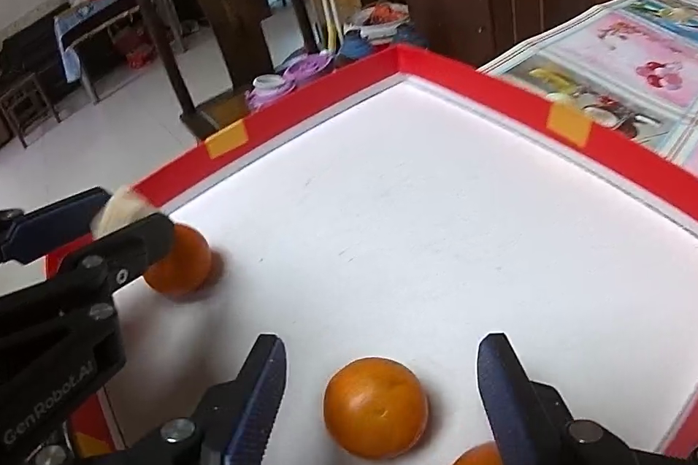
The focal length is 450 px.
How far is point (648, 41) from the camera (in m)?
0.334
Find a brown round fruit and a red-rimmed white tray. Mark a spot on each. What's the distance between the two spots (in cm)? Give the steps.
Brown round fruit: at (374, 401), depth: about 12.7 cm
Red-rimmed white tray: at (410, 207), depth: about 21.7 cm
Gap across the image: about 6.4 cm
Depth gap = 21.7 - 12.7 = 9.0 cm
Distance = sqrt(gap across the image^2 + depth gap^2) = sqrt(6.4^2 + 9.0^2) = 11.0 cm
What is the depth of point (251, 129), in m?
0.256
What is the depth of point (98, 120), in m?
2.569
